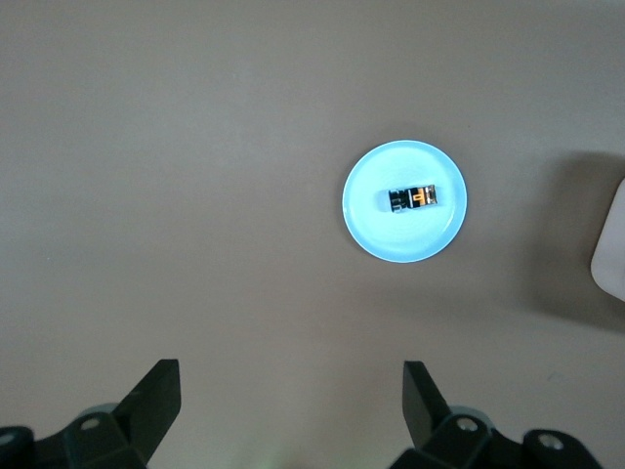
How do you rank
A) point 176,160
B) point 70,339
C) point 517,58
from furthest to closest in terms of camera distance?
point 70,339
point 176,160
point 517,58

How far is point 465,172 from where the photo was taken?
57.6 centimetres

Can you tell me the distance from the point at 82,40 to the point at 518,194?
73.1 centimetres

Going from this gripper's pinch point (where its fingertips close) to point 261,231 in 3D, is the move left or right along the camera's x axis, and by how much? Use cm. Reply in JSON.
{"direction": "left", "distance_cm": 7.9}

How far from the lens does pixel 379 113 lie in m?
0.576

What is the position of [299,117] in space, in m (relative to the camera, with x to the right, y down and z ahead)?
(-0.025, -0.188, 0.589)

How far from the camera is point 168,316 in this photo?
2.170ft

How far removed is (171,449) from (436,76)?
2.593ft

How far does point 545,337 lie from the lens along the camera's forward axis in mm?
599

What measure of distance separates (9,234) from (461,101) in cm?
79.7

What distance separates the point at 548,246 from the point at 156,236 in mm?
632

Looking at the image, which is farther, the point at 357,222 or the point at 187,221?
the point at 187,221

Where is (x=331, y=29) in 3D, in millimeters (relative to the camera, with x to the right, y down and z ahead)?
(24, -314, 565)

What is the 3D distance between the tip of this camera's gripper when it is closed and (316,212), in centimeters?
45.6

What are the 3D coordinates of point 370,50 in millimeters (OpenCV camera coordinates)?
(82, -282, 564)

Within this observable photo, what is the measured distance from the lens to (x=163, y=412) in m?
0.135

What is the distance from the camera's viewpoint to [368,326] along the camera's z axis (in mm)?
627

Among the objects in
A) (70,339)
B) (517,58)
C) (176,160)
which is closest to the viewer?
(517,58)

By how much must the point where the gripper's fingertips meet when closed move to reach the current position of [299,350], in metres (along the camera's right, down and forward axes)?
(-0.017, 0.128, 0.481)

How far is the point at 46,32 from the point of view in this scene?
610 mm

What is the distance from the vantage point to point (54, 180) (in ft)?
2.121

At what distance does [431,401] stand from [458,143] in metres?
0.524

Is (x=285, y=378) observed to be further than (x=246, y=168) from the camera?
Yes

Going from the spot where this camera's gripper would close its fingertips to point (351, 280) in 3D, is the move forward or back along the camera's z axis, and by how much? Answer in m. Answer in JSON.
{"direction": "forward", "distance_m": 0.454}

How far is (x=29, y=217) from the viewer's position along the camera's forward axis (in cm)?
66.1

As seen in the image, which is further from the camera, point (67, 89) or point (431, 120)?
point (67, 89)

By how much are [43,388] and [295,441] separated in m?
0.486
